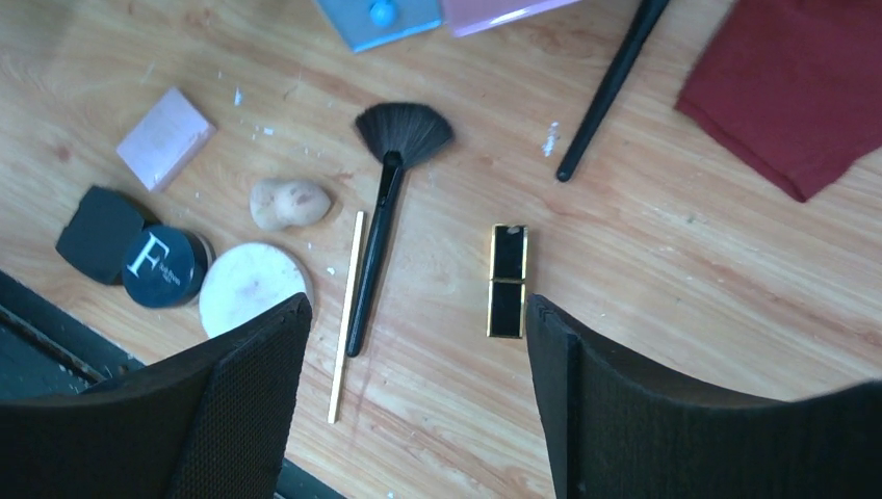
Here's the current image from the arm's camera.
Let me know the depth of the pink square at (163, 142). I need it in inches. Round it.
about 14 inches

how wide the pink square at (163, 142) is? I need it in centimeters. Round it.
about 7 centimeters

